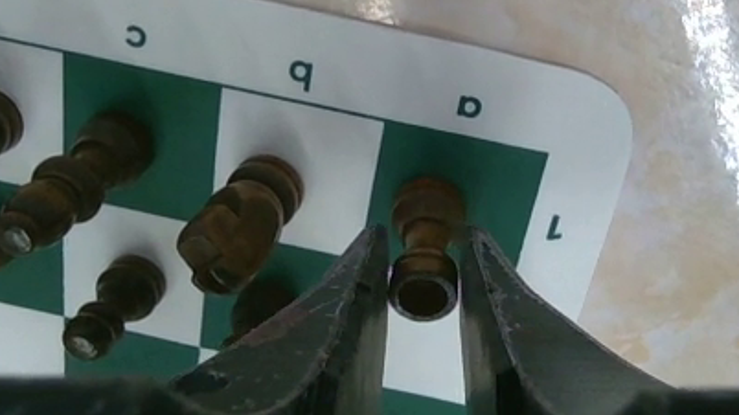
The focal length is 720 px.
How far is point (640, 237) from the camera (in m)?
0.17
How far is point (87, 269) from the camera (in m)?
0.18
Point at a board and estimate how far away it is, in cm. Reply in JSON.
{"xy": [375, 107], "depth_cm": 16.0}
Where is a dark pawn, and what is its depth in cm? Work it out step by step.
Location: (131, 287)
Edge pixels: (68, 351), (154, 265)
Span in the image = √((154 - 68)² + (351 - 265)²) = 122 px
Actual span ≈ 2.8 cm
Depth = focal length × actual span / span in the image = 720 × 2.8 / 122 = 16.5 cm
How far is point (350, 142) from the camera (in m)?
0.16
